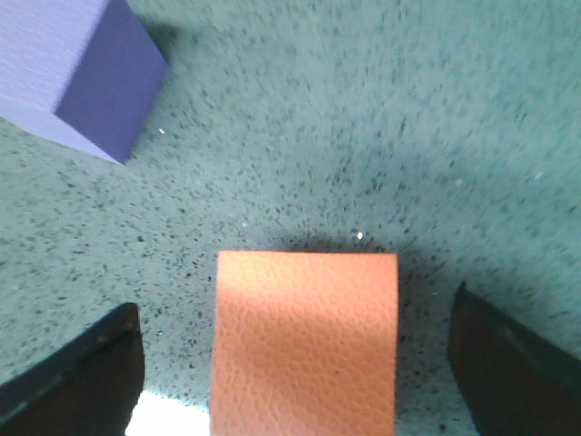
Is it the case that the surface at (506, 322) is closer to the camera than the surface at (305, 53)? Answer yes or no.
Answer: Yes.
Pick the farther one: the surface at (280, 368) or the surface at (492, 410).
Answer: The surface at (280, 368).
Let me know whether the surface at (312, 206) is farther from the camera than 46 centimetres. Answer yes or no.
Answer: No.
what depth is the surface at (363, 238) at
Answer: 21.0 centimetres.
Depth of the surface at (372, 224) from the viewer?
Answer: 21.2 centimetres.
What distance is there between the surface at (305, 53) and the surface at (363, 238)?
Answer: 10.3 centimetres.
